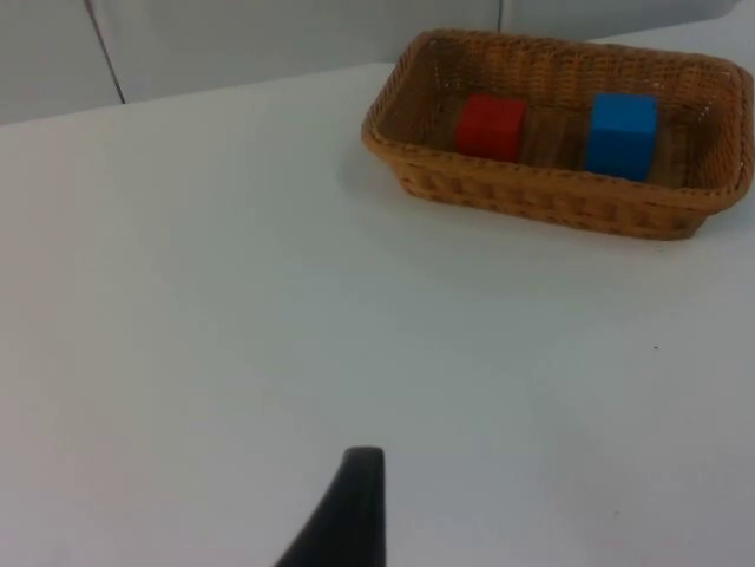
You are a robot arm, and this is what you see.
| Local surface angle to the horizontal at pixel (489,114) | 2 deg |
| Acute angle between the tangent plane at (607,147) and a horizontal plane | 90 deg |
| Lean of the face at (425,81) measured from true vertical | 17 deg |
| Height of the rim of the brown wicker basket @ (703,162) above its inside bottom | 2.2 in |
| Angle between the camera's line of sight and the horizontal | 47 deg |
